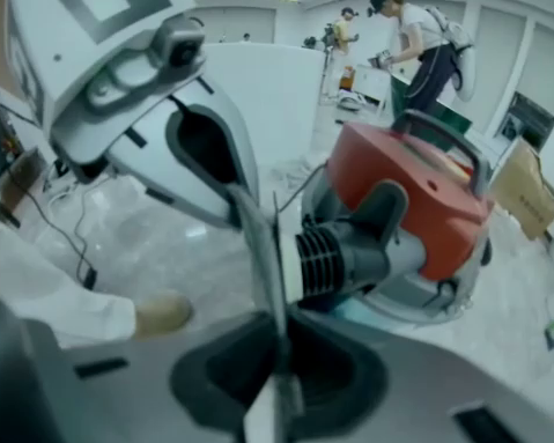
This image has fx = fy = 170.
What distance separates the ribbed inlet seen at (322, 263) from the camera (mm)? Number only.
116
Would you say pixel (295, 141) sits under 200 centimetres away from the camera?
yes
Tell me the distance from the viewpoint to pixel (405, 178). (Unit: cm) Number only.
11.1
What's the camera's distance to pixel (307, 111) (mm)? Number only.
810
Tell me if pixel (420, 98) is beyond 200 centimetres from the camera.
no
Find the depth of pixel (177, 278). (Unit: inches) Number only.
18.7
